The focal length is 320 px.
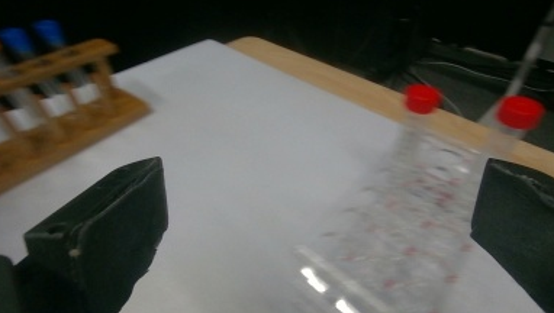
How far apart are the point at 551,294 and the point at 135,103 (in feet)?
1.40

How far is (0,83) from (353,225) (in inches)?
13.88

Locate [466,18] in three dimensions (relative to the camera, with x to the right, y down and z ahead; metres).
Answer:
(1.113, -0.815, 1.796)

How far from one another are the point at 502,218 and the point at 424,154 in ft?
0.55

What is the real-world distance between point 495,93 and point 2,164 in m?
1.88

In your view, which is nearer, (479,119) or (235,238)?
(235,238)

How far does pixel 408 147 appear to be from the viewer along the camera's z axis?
0.22 meters

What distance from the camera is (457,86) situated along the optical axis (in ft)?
5.30

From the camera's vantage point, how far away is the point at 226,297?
9.16 inches

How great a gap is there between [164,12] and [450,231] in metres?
1.17

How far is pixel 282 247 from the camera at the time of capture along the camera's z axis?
262 mm

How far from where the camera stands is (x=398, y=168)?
0.735 ft

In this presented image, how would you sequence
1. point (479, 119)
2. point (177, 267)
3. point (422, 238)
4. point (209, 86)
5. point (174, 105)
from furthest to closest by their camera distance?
point (479, 119) → point (209, 86) → point (174, 105) → point (177, 267) → point (422, 238)

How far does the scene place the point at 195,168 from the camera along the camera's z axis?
1.100ft

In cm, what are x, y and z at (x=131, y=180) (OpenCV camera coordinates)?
(-3.3, 0.5, 7.2)

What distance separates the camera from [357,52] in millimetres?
1515

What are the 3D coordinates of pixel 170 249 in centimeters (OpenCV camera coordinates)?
(-8.8, 7.7, 26.5)

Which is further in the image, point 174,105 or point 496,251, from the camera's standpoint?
point 174,105

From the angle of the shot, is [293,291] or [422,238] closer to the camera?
[422,238]

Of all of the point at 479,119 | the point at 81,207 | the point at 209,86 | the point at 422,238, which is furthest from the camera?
the point at 479,119

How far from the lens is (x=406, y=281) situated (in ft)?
0.54

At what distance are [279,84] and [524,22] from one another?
6.088 feet

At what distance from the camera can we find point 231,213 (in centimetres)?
28.9
